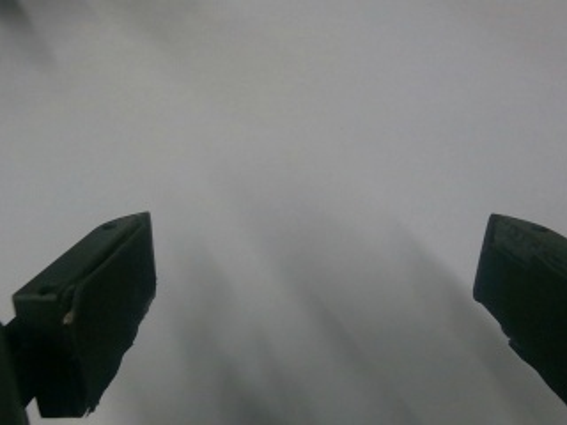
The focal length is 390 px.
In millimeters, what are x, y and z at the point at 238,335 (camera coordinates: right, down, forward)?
(-16, 43, 135)

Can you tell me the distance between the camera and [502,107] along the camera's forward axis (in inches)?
8.06

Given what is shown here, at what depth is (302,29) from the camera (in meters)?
0.234

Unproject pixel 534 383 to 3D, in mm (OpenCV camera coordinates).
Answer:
(85, 58, 131)

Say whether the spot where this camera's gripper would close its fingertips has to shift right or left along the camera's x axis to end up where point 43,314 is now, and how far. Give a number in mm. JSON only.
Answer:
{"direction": "left", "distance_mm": 44}

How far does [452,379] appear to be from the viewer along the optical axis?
0.130 metres

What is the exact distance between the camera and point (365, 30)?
0.777ft

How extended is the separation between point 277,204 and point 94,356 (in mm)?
107

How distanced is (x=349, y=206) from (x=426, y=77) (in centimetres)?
10.2

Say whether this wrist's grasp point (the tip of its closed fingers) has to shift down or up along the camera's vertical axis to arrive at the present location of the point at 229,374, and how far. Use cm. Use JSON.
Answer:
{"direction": "down", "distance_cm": 4.8}

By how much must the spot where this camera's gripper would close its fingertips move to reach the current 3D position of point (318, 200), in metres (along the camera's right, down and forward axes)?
(0.008, -0.011, 0.054)

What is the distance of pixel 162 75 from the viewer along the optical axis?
0.673 ft

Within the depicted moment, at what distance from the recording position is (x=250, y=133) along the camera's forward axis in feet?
0.610

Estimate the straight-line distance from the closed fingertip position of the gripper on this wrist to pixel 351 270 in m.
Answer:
0.045

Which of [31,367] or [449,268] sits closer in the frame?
[31,367]

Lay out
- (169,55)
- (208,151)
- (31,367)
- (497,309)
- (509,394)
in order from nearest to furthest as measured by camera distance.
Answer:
(31,367)
(497,309)
(509,394)
(208,151)
(169,55)

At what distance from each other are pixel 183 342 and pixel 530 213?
15.3 centimetres

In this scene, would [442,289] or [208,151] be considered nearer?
[442,289]

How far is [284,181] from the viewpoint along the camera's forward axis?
171mm

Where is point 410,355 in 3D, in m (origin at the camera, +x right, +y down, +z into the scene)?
(0.044, 0.049, 0.134)

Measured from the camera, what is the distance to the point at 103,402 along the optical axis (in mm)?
121

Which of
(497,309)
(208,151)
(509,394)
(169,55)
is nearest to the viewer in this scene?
(497,309)

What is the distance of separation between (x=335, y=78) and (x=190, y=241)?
0.122 meters

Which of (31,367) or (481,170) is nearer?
(31,367)

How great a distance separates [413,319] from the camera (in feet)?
0.461

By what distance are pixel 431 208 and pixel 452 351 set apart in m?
0.060

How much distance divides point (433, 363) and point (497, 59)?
0.611 ft
